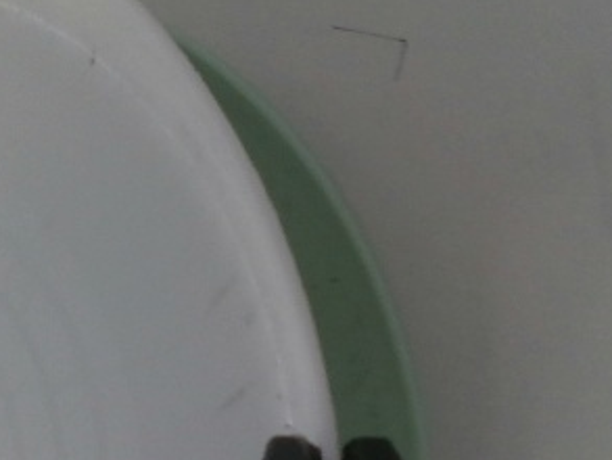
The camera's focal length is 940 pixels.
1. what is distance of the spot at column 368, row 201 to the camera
approximately 16.6 centimeters
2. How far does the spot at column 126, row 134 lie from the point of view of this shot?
approximately 14.8 centimeters
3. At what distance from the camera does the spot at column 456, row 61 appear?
approximately 16.4 centimeters
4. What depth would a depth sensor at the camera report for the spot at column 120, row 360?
approximately 14.4 centimeters
